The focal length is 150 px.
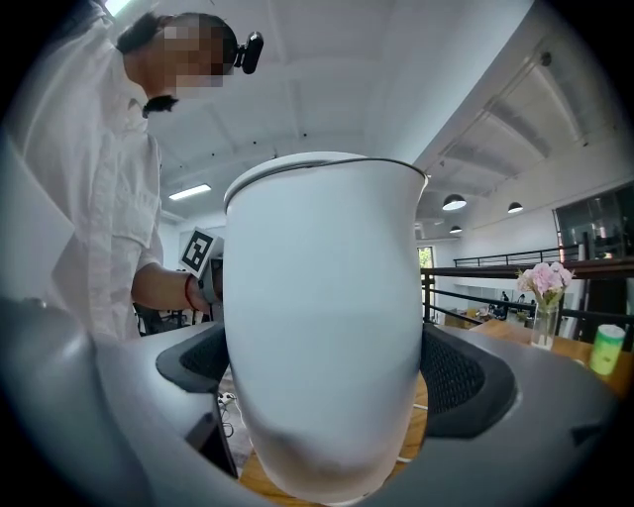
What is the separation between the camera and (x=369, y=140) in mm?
2541

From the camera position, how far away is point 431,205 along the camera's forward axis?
4806mm

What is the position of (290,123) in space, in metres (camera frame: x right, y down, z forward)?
(-0.503, -2.438, 2.290)

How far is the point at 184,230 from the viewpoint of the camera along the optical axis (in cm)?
376.0

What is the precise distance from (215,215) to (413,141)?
4.726 meters

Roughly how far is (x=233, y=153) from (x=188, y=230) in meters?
2.752

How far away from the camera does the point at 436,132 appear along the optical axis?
2.969 feet

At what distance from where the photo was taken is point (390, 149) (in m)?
1.834

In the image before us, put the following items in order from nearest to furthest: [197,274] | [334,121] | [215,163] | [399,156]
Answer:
[197,274]
[399,156]
[334,121]
[215,163]

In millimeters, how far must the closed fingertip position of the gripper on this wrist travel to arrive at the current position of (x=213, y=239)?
165

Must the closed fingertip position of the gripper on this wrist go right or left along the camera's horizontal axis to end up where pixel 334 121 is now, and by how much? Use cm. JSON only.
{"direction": "right", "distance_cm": 32.8}

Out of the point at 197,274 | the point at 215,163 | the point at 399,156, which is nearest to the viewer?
the point at 197,274

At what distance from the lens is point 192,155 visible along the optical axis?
2516 mm

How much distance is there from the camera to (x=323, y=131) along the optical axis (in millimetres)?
2525

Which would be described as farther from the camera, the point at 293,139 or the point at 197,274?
the point at 293,139

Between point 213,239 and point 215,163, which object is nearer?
point 213,239

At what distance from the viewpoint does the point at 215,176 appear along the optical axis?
3.217 metres

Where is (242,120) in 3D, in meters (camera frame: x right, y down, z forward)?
(-1.379, -2.425, 2.042)

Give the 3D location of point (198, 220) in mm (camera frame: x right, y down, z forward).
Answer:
(-3580, -964, 3775)

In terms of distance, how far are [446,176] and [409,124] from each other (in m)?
3.666

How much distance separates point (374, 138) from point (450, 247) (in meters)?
6.827

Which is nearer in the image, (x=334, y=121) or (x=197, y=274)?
(x=197, y=274)

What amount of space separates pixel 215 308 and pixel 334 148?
367.6 cm

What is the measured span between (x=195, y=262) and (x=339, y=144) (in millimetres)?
3619

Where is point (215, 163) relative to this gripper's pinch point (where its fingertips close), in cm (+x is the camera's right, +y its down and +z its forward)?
(-239.0, -213.5, 271.4)

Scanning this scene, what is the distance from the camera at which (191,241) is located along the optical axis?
18.1 centimetres
